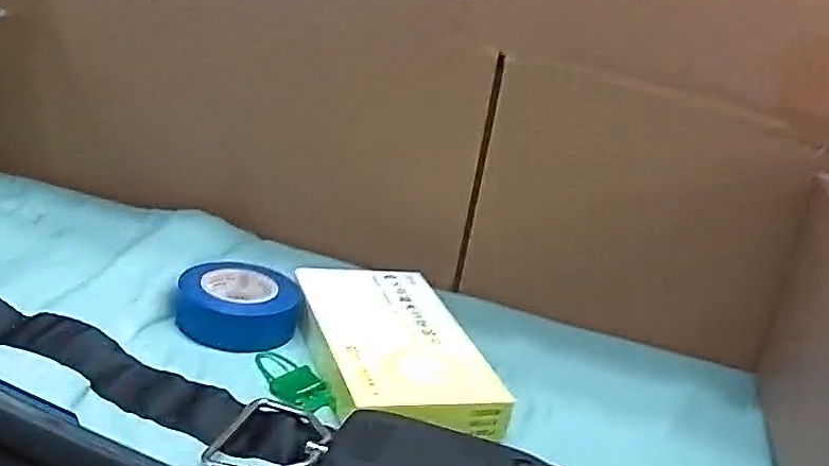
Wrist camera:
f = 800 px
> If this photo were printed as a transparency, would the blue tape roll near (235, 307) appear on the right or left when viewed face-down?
right
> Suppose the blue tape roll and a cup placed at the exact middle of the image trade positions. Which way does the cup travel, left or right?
left
